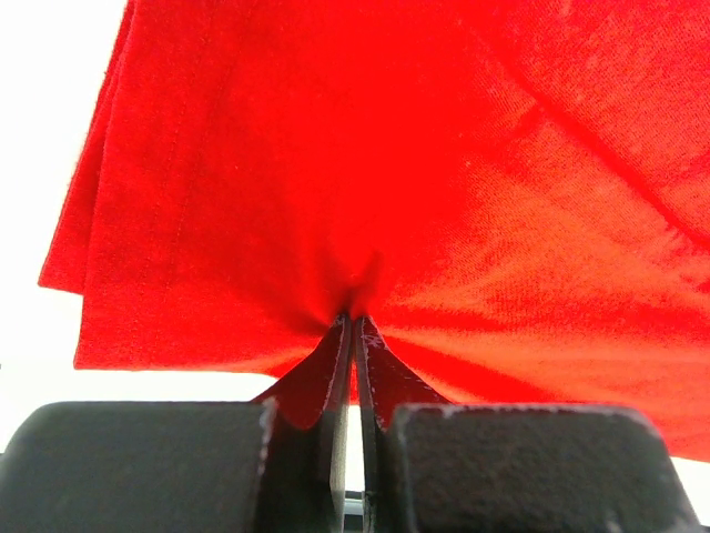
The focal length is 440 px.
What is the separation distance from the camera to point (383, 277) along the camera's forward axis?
0.429ft

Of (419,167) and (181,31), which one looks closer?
(181,31)

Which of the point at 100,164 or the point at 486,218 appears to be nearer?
the point at 100,164

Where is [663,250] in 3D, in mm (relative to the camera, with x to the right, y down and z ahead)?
(102, -8, 143)

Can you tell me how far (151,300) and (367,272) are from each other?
62mm

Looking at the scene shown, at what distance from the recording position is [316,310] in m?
0.136

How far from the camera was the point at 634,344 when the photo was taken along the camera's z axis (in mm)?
165

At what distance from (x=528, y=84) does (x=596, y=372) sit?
5.14 inches

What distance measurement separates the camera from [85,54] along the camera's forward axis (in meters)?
0.089

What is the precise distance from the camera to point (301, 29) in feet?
0.304

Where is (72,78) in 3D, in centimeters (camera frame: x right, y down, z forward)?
(-6.0, -4.1, 9.1)

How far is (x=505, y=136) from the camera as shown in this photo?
11.4 cm

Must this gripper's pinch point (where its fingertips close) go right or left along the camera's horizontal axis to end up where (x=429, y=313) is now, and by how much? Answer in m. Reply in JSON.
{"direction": "right", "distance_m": 0.025}

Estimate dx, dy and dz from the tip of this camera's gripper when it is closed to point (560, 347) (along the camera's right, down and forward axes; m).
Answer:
(0.077, 0.010, 0.011)

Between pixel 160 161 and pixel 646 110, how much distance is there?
126 millimetres

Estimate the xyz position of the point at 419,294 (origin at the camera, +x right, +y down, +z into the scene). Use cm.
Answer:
(1.9, 0.7, 13.5)

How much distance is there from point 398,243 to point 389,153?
0.026m

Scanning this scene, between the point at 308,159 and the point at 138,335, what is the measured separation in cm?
7.2

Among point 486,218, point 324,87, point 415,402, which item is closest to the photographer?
point 415,402

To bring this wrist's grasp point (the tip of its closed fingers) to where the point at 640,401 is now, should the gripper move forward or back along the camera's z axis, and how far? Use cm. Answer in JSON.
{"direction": "forward", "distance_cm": 4.9}

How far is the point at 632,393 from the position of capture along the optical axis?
0.195m

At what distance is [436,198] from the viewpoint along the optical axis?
121 mm

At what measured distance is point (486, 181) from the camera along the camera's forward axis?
0.120 m

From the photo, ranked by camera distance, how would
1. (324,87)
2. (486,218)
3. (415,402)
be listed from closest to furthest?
(415,402)
(324,87)
(486,218)

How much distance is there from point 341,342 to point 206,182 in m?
0.053

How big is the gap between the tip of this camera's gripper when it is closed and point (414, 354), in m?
0.028

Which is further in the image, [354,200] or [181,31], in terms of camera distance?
[354,200]
